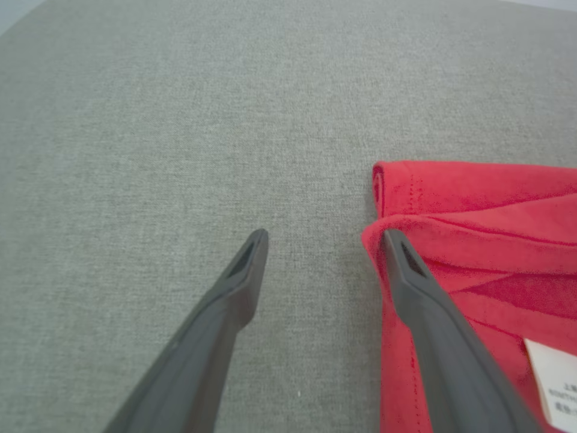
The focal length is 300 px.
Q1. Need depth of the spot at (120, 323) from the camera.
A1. roughly 126 millimetres

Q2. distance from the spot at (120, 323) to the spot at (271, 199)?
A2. roughly 81 millimetres

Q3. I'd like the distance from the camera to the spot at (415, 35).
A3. roughly 212 millimetres

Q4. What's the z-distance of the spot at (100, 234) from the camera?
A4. roughly 142 millimetres

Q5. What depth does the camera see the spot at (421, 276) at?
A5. roughly 79 millimetres

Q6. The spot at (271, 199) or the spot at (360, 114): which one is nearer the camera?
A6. the spot at (271, 199)

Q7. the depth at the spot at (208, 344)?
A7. roughly 69 millimetres

